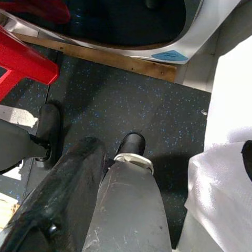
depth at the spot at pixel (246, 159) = 9.6 centimetres
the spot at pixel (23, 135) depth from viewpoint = 43.7 centimetres
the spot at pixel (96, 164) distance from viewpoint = 8.4 centimetres
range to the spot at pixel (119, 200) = 15.7 centimetres
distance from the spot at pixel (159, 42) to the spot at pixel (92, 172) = 45.9 centimetres
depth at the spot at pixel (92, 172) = 7.9 centimetres
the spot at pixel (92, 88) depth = 62.7 centimetres
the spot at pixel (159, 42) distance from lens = 47.9 centimetres
